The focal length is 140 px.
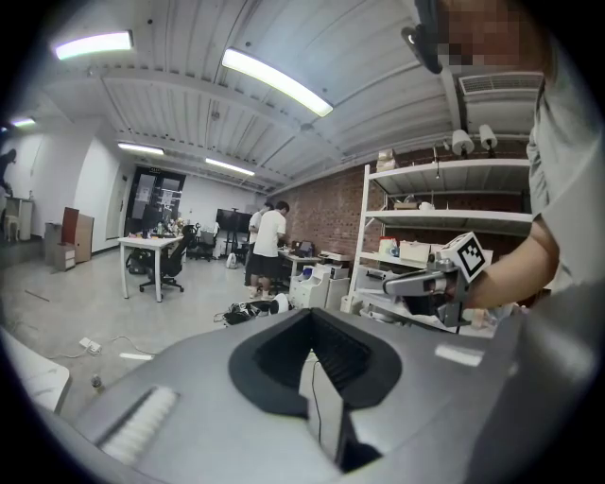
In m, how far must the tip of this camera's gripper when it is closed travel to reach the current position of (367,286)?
1.34

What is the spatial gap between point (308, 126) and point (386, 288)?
2024 mm

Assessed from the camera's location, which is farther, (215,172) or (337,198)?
(215,172)

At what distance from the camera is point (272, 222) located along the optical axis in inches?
82.24

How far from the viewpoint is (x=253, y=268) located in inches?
85.20

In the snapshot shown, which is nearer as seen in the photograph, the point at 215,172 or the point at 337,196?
the point at 337,196

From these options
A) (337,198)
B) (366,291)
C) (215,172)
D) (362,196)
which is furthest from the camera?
(215,172)

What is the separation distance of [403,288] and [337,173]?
293.4 centimetres

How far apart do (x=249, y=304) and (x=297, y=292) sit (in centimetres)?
63.1

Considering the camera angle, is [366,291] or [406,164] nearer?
[366,291]

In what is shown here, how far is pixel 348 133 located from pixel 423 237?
1956 millimetres

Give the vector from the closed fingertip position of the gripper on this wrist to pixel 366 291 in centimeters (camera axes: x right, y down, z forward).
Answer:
(56.4, 43.8, 115.9)

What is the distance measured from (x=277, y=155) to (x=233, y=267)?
3035mm

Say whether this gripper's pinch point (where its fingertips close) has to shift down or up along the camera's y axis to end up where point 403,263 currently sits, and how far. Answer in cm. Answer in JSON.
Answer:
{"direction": "down", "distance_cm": 14.3}

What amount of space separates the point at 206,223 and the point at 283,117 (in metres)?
4.03

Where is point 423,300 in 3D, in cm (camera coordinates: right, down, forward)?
(22.4, 11.4, 21.6)

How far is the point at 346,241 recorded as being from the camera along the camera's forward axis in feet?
7.82

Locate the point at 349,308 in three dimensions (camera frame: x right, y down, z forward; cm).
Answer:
(47.7, 76.3, 147.4)

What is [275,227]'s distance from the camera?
2.10 meters

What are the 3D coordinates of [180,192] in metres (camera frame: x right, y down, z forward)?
(-4.041, -1.540, 3.571)

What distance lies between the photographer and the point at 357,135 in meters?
1.99

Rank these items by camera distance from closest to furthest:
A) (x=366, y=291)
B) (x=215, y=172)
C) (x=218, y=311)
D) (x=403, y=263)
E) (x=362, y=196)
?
(x=403, y=263)
(x=366, y=291)
(x=218, y=311)
(x=362, y=196)
(x=215, y=172)

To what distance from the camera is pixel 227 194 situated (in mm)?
4502

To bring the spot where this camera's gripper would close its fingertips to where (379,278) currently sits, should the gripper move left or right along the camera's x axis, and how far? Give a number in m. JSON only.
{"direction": "right", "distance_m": 0.629}

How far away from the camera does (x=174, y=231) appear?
7.625 ft

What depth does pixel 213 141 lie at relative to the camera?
2405 millimetres

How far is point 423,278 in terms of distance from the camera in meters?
0.20
